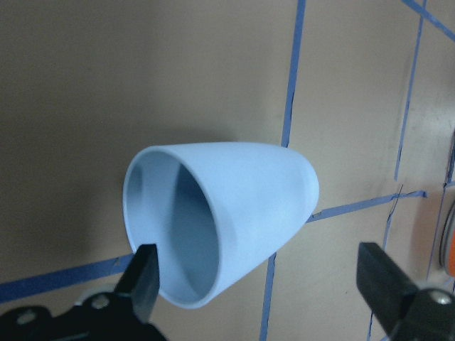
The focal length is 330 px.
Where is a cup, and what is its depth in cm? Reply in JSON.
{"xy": [218, 205], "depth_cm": 14.1}
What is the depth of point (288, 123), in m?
0.28
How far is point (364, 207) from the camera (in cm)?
39.7
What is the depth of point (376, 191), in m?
0.41
